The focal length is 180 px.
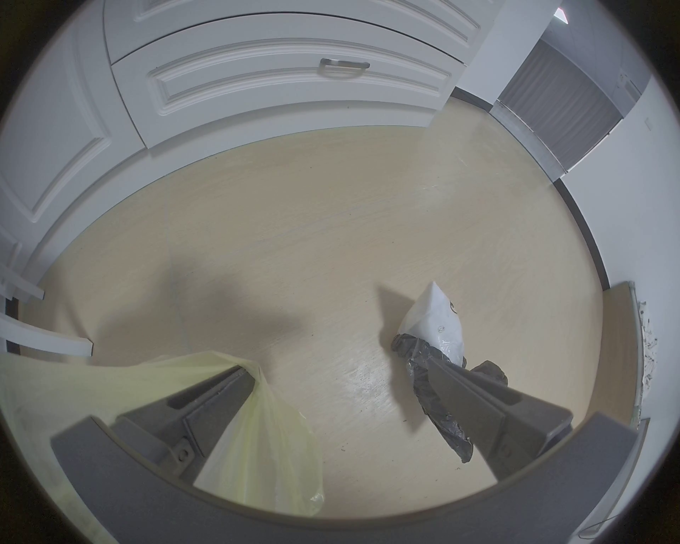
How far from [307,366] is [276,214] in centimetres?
23.5

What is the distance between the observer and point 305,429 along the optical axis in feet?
0.620

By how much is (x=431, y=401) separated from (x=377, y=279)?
0.181 meters

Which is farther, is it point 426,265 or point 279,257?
point 426,265

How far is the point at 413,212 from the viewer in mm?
341

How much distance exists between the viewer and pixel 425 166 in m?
0.413

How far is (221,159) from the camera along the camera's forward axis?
0.305 metres

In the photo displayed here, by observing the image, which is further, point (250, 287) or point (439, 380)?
point (250, 287)

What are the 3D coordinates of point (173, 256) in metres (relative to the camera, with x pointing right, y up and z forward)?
(-0.265, 0.026, 0.227)

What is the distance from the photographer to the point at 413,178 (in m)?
0.382

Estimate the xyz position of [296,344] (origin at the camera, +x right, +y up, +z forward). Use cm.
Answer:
(-5.7, -9.3, 22.6)

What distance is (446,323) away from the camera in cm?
18.8

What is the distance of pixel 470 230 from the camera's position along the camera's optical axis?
0.363 metres

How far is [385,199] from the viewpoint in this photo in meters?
0.337

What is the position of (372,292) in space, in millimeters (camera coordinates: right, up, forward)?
(47, -29, 269)

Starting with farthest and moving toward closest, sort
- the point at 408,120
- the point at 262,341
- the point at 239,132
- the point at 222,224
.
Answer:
1. the point at 408,120
2. the point at 239,132
3. the point at 222,224
4. the point at 262,341

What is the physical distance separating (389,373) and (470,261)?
10.88 inches

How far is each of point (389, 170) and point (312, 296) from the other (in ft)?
1.071

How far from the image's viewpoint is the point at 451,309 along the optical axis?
19.5cm

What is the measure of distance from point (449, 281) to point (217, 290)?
377 millimetres

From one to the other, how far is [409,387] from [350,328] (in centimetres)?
12.4

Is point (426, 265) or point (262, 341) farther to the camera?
point (426, 265)

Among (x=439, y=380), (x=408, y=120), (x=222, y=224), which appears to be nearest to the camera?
(x=439, y=380)
